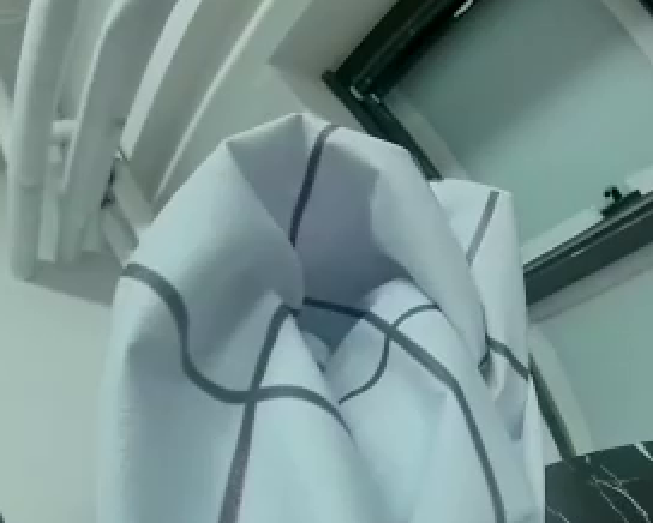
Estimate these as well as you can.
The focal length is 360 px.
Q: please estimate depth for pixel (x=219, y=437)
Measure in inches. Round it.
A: 3 inches
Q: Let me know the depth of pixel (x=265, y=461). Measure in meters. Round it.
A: 0.07 meters
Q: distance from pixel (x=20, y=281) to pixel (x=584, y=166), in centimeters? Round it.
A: 196 centimeters
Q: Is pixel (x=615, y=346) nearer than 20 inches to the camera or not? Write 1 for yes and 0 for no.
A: 0
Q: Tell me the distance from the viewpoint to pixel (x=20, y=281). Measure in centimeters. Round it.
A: 121 centimeters
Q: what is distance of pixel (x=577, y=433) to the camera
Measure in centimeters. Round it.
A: 97 centimeters
